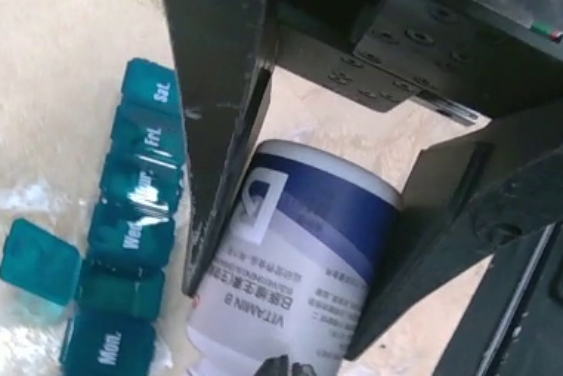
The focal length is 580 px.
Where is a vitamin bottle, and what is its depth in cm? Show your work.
Location: (296, 273)
Edge pixels: (207, 268), (357, 324)
Span in pixels = sqrt((357 - 207)**2 + (324 - 268)**2) = 160 px
Real span ~ 4.7 cm
Distance from the camera = focal length * real span / span in pixels = 580 * 4.7 / 160 = 17.0 cm
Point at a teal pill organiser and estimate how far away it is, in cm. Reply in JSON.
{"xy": [126, 264], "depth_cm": 27.9}
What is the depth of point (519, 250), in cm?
44.0
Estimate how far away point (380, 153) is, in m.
0.401
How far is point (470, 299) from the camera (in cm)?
40.2
